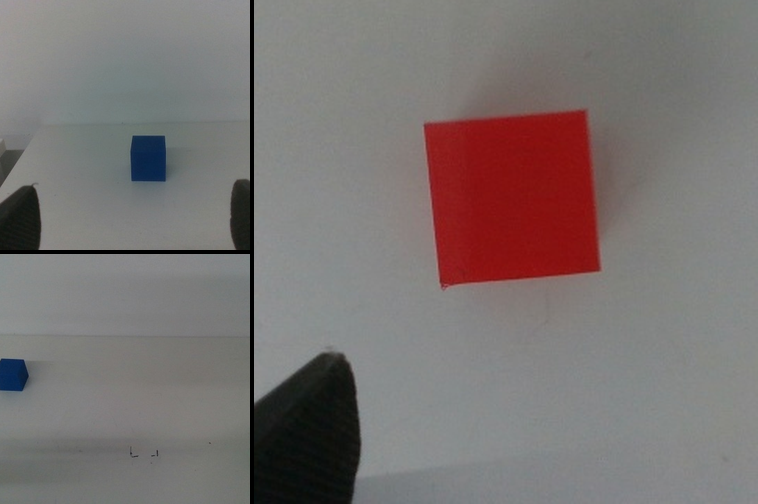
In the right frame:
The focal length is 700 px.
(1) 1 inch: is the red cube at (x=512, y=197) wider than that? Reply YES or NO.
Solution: YES.
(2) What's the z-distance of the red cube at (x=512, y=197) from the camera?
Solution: 8.3 inches from the camera.
